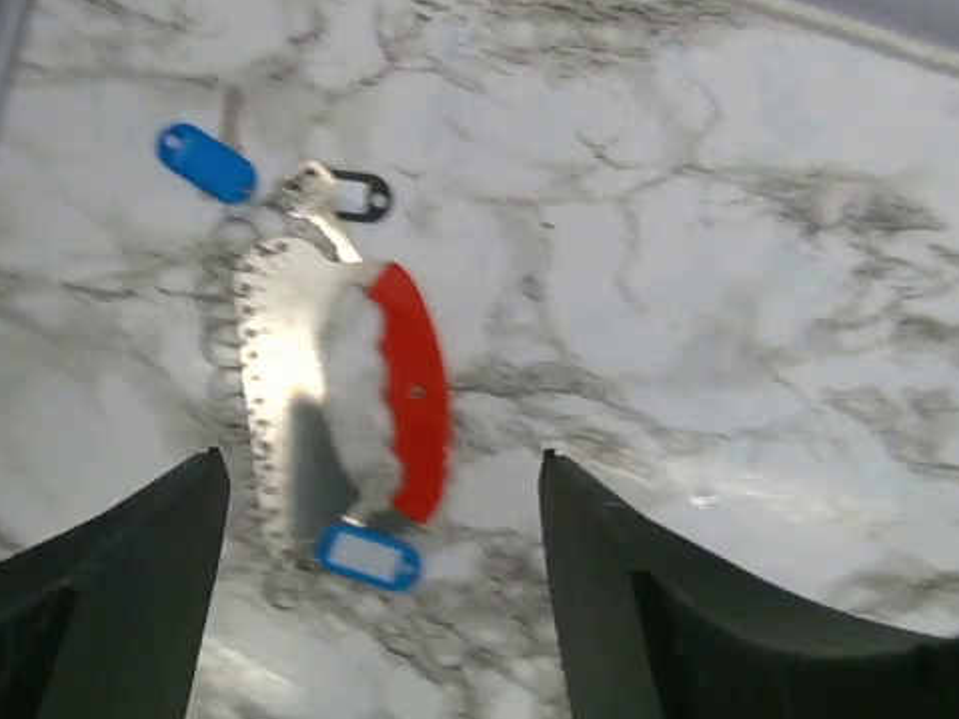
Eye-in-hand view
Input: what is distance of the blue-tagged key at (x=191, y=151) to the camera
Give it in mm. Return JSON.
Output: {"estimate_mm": 345}
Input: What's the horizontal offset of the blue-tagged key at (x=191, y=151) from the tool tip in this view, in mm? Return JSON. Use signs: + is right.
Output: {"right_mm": -93}
